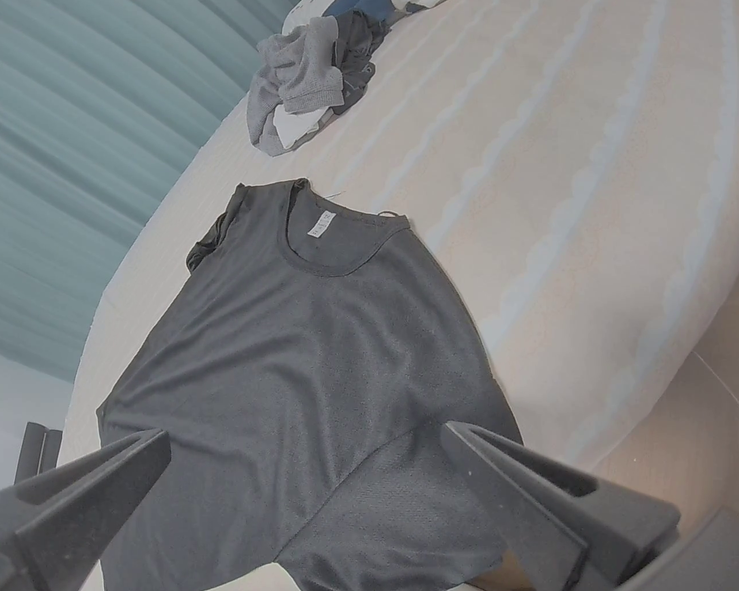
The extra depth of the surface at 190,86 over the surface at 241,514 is 883 mm.
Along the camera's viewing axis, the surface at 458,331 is 180 mm out.
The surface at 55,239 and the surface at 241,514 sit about 1944 mm from each other.
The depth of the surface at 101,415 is 441 mm.
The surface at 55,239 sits 1073 mm from the camera.
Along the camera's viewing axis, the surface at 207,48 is 1011 mm out.
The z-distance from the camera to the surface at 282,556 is 157 mm.
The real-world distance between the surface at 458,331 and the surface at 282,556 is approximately 187 mm.
